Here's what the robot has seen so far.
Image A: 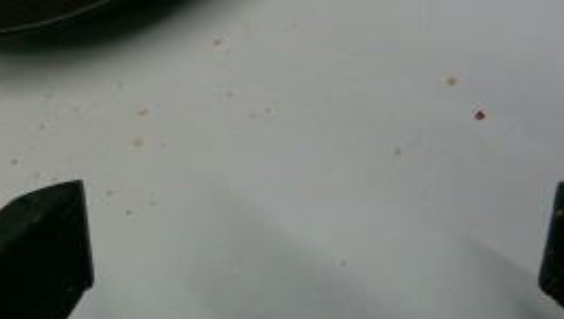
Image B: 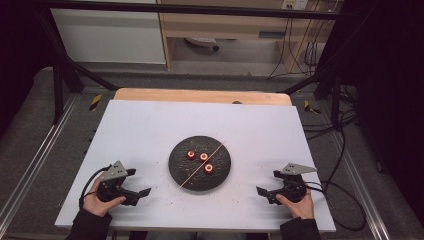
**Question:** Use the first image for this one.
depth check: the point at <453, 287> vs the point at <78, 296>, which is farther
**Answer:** the point at <453, 287>

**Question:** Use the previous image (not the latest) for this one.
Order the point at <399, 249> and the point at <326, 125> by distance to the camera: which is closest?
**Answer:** the point at <399, 249>

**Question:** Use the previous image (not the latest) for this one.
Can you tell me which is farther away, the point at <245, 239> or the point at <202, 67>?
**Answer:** the point at <202, 67>

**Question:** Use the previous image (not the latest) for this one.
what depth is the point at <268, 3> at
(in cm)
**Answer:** 18.3 cm

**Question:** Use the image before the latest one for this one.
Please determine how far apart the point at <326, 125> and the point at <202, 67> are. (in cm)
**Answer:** 5.5 cm

